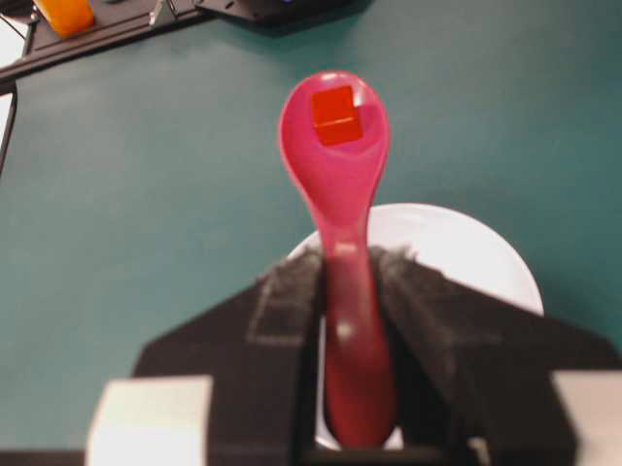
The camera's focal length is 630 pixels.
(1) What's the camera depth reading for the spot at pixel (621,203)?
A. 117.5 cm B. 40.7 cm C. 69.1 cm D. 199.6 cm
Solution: B
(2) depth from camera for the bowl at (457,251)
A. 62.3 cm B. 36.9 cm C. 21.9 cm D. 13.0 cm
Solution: B
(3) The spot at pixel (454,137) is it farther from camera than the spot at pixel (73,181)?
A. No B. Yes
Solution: A
